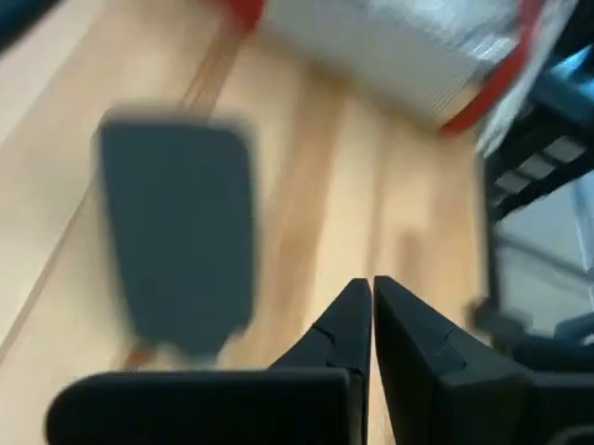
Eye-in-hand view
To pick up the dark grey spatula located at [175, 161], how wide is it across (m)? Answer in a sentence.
My estimate is 0.066m.
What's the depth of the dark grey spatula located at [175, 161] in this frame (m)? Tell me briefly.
Roughly 0.198m.
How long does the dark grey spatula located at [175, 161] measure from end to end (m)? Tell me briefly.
close to 0.116m
